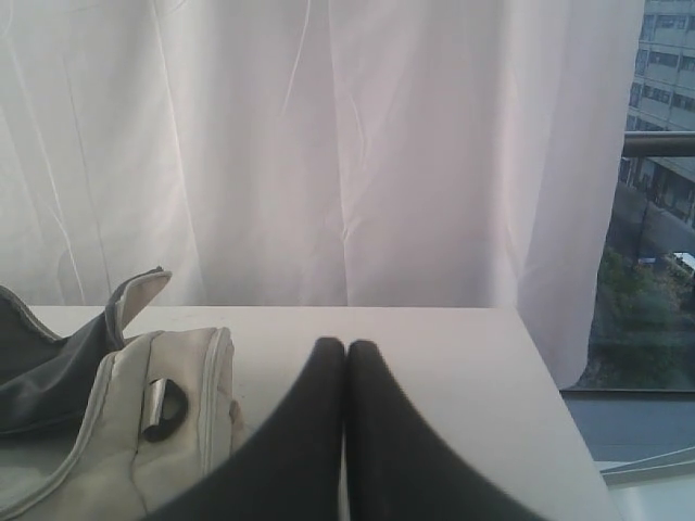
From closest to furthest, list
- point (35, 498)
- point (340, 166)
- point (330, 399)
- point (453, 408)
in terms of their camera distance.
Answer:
point (330, 399) < point (35, 498) < point (453, 408) < point (340, 166)

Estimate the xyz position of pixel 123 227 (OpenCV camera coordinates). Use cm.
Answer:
(-35.2, -1.8, 84.8)

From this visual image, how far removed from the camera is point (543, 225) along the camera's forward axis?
33.42 inches

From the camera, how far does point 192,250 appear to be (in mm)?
863

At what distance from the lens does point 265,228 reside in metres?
0.85

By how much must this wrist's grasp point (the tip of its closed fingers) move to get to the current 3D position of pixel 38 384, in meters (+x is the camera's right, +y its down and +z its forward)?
(-0.252, 0.088, 0.324)

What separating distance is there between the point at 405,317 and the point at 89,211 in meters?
0.52

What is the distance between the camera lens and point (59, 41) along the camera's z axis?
2.432 feet

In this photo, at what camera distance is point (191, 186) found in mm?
821

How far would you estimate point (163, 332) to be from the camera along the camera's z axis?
45.7cm

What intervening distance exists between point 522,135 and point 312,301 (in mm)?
425

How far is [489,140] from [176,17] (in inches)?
18.53

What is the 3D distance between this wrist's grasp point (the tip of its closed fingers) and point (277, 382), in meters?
0.57

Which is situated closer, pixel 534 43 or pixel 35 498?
pixel 35 498

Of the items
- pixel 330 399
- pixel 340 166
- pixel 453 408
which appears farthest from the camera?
pixel 340 166

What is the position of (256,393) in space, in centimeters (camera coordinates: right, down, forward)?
(-10.9, 18.8, 65.1)

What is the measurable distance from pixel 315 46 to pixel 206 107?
17.9 cm

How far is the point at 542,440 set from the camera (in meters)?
0.57

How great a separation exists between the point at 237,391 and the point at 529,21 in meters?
0.61

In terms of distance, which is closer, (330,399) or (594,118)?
(330,399)

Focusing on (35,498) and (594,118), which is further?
(594,118)

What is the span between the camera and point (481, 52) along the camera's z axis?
2.442 feet

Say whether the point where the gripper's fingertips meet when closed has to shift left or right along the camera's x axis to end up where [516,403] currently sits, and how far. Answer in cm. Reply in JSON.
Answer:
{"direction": "right", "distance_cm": 19.7}

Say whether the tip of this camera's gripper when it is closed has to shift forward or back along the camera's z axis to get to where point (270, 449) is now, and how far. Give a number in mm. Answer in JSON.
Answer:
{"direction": "back", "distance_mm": 46}

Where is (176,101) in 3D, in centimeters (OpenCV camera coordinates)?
(-24.4, -19.7, 77.2)

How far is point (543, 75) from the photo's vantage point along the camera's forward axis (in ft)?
2.47

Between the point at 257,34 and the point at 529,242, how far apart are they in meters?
0.52
